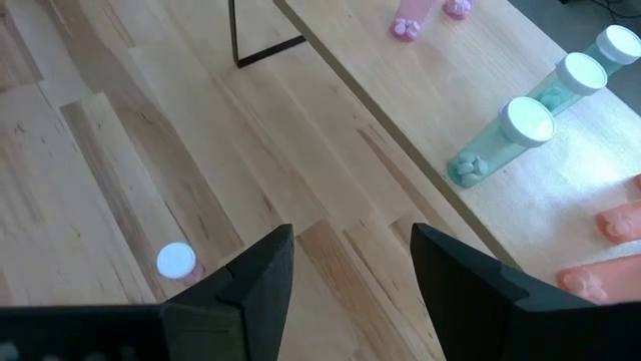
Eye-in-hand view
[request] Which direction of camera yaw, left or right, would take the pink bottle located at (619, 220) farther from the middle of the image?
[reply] left
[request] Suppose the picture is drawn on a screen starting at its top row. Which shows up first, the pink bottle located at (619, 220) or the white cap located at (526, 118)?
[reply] the white cap
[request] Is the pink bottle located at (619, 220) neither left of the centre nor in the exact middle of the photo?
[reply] yes
